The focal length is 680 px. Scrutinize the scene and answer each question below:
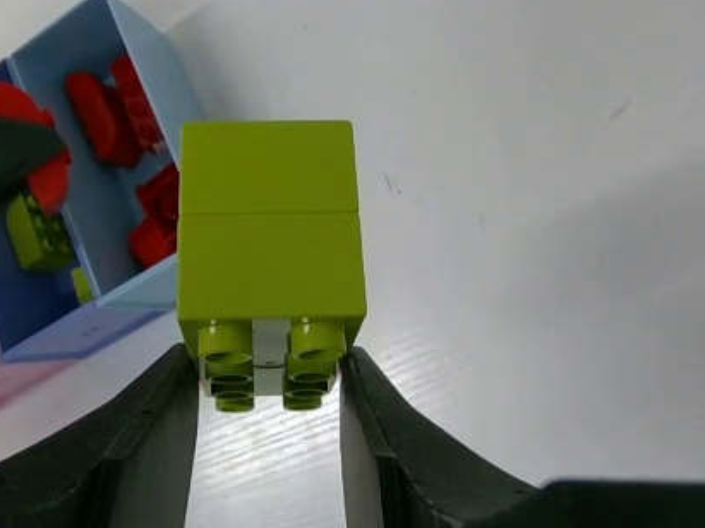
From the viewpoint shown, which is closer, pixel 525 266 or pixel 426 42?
pixel 525 266

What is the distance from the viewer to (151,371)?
12.4 centimetres

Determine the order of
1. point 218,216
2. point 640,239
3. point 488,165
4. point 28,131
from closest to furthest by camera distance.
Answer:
point 218,216 < point 28,131 < point 640,239 < point 488,165

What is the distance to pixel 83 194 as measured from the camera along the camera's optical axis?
378 mm

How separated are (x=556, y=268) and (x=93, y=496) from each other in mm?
312

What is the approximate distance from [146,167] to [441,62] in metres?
0.19

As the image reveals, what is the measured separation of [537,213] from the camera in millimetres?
359

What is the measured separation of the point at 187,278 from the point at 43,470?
0.04 metres

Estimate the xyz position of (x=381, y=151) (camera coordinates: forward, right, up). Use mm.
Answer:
(386, 16, 64)

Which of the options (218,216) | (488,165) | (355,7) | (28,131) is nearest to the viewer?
(218,216)

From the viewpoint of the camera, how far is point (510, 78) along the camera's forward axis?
37.0cm

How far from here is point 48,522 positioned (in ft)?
0.19

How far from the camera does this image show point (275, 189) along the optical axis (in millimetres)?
119

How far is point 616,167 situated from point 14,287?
13.75 inches

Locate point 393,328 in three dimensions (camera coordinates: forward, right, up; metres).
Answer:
(0.373, 0.022, -0.035)

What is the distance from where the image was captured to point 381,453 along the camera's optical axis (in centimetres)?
8.7

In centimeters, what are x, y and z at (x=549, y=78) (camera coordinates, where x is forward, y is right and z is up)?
(36.5, 10.3, 9.8)

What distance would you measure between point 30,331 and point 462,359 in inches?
10.04

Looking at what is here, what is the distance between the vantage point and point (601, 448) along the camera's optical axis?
0.34 metres

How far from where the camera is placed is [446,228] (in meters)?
0.37

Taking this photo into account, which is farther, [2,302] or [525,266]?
[2,302]

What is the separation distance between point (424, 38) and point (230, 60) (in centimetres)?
12.2

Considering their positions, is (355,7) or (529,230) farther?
(355,7)
